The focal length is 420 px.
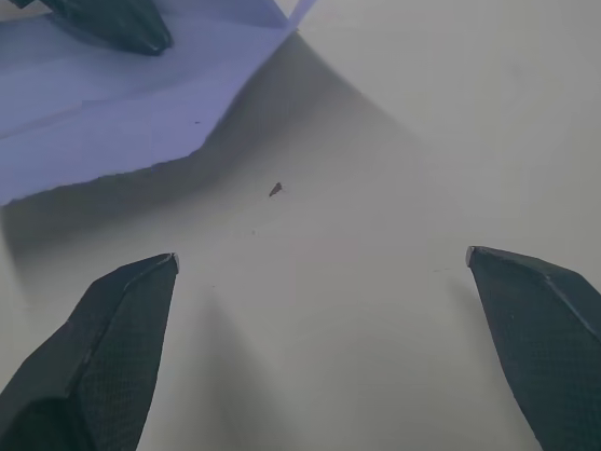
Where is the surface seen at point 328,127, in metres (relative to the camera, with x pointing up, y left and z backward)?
(0.037, -0.010, -0.158)

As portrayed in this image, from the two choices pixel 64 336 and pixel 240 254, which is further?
pixel 240 254

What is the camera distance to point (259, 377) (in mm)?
115

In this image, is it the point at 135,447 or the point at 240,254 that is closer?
the point at 135,447

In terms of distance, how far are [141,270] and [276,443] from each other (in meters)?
0.058

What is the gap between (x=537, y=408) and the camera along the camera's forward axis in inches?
3.02

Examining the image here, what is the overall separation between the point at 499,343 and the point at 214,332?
0.073m

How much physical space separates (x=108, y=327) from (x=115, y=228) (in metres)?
0.079

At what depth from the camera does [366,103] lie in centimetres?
16.4

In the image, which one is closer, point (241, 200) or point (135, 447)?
point (135, 447)

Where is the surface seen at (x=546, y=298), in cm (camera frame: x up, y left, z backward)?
(-1.3, -4.3, -7.4)

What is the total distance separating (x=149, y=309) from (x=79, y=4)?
0.481 feet

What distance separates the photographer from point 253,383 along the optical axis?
0.373ft

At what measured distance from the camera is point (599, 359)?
0.062 metres

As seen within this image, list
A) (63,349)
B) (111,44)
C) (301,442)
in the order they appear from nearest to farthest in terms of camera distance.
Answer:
(63,349)
(301,442)
(111,44)

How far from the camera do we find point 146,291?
8.0 cm

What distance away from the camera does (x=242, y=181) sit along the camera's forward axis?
0.146m

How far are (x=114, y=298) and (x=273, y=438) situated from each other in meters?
0.061

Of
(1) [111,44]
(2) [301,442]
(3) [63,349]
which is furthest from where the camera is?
(1) [111,44]

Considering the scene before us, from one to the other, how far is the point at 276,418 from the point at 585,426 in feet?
0.225

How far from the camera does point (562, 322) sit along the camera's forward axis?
0.070 m

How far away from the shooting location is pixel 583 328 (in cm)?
6.5

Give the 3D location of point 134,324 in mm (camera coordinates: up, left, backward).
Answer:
(-17, 29, -73)
